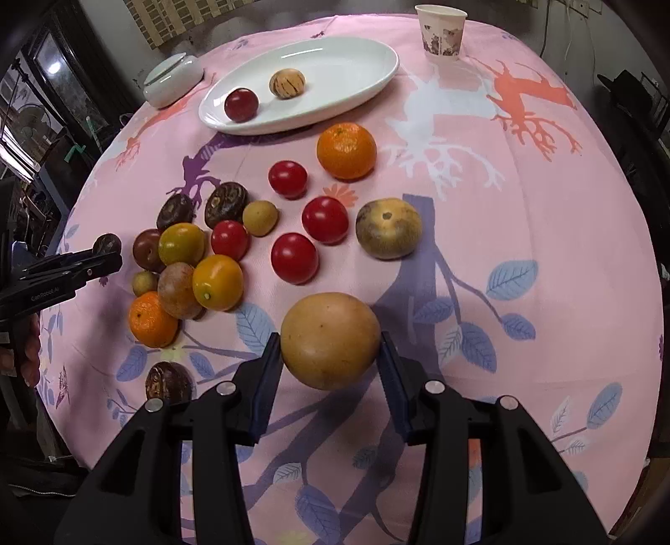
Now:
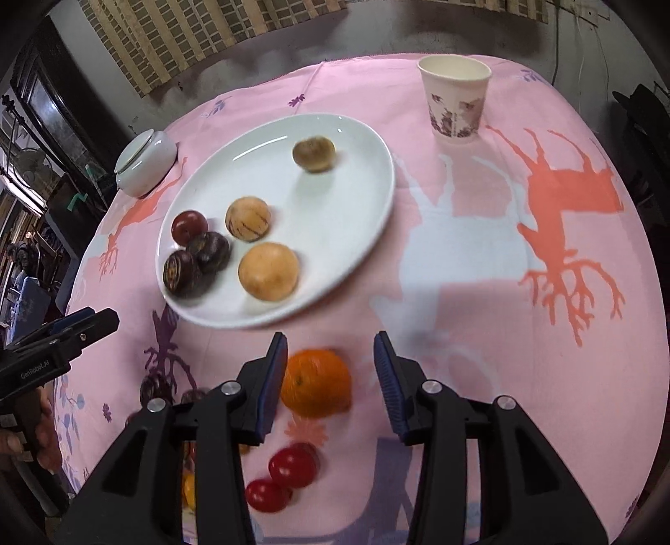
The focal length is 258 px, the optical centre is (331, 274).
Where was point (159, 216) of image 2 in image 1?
[191, 107]
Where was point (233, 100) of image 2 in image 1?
[255, 39]
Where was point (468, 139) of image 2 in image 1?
[451, 57]
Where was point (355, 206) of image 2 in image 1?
[369, 79]
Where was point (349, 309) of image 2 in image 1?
[368, 124]
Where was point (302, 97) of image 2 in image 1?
[322, 33]
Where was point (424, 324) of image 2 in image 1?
[426, 131]
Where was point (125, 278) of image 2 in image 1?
[149, 155]
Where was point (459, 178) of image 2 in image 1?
[443, 73]
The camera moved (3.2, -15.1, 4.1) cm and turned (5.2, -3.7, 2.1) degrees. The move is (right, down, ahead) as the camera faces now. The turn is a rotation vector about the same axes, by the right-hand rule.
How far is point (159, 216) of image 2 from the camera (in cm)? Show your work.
In image 1: (191, 107)
Lens distortion: too large to triangulate
Depth by eye ≈ 31.6 cm
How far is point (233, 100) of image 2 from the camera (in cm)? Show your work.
In image 1: (255, 39)
Lens distortion: too large to triangulate
Depth by eye ≈ 41.5 cm
